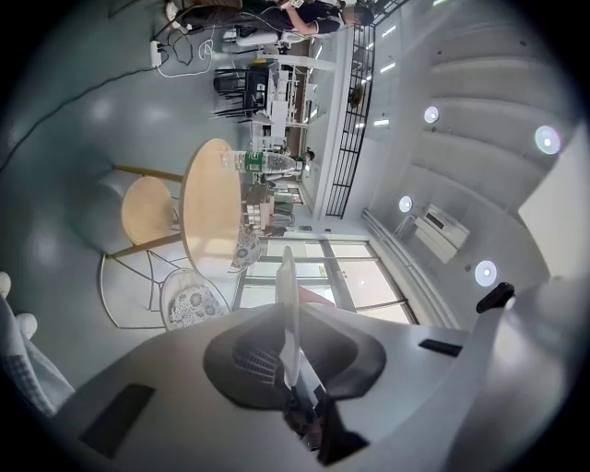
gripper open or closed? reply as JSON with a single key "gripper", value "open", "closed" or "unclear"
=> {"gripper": "unclear"}
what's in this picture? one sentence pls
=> A sideways fisheye view of a bright indoor space with a round wooden table holding a plastic bottle, chairs around it, a person near the top edge, large windows, and grey gripper hardware in the foreground.
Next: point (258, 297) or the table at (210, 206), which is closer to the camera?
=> table at (210, 206)
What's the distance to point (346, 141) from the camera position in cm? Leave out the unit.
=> 383
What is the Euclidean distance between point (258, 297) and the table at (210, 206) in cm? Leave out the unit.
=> 295
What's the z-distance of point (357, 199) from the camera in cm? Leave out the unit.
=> 494
